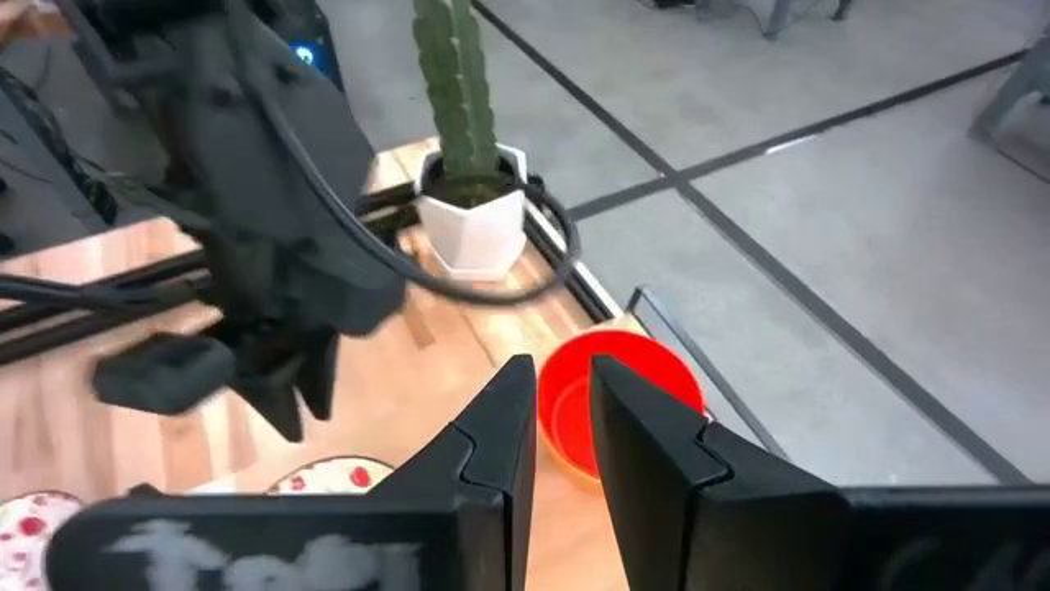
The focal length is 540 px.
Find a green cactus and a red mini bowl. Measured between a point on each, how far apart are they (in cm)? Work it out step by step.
Green cactus: pixel (447, 32), depth ≈ 50.2 cm
Red mini bowl: pixel (563, 411), depth ≈ 41.2 cm
Gap across the image ≈ 35.2 cm
Depth gap = 50.2 - 41.2 = 9.0 cm
Distance = √(gap across the image² + depth gap²) = √(35.2² + 9.0²) = 36.3 cm
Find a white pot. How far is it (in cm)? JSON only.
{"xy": [476, 235], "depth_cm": 63.5}
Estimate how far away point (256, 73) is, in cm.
20.1
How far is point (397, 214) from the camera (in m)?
0.763
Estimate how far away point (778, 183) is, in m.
2.244
